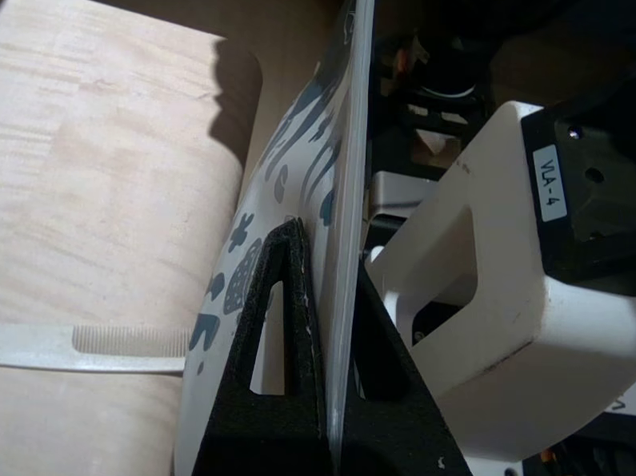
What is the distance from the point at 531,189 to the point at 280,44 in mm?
1423

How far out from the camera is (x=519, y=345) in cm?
23.5

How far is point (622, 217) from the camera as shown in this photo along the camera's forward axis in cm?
23.4

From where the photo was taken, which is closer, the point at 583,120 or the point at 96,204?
the point at 583,120

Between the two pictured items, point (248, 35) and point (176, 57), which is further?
point (248, 35)

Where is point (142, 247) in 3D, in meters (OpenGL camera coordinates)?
(-0.111, -0.006, -0.316)

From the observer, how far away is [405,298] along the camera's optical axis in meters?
0.42

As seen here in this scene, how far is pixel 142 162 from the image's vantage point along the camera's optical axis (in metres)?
0.34

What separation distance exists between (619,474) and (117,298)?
0.42 metres

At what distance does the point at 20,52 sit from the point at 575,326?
0.39 metres

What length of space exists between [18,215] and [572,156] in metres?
0.30

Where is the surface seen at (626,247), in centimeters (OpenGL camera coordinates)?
(11.8, -0.4, -21.1)

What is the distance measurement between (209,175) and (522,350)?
0.749 feet

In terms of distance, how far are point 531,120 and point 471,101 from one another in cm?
35.6

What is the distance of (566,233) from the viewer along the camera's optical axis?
0.754ft

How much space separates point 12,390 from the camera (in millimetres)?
252

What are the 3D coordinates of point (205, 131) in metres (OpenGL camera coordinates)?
(-0.084, 0.079, -0.376)

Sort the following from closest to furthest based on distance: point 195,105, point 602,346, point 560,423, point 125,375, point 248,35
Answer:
point 602,346 → point 125,375 → point 560,423 → point 195,105 → point 248,35

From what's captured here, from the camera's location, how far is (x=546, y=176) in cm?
24.8

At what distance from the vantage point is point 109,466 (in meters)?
0.25

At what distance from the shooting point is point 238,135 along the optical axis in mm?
389

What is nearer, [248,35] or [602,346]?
[602,346]

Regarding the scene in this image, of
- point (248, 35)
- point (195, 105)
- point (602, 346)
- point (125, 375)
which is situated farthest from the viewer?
point (248, 35)
